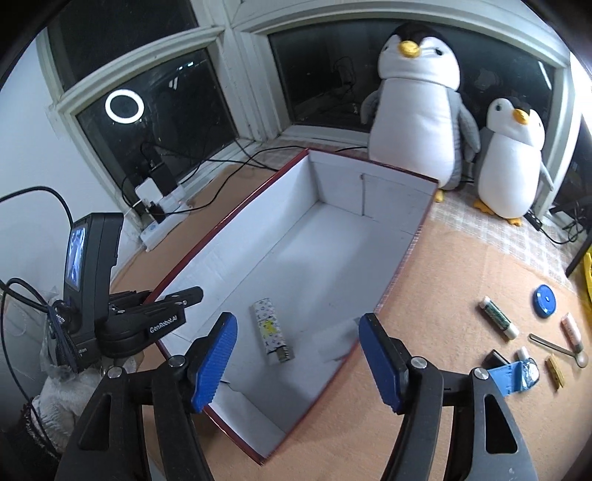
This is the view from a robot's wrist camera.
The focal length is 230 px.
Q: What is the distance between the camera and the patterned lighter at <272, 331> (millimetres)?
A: 246 millimetres
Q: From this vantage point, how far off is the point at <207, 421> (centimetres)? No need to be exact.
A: 20 centimetres
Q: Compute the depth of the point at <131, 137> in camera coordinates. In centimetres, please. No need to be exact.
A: 35 centimetres
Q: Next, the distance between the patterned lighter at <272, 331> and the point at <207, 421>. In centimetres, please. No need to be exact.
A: 14 centimetres
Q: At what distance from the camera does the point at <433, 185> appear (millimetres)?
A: 216 millimetres
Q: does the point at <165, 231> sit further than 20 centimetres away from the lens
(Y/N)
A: Y
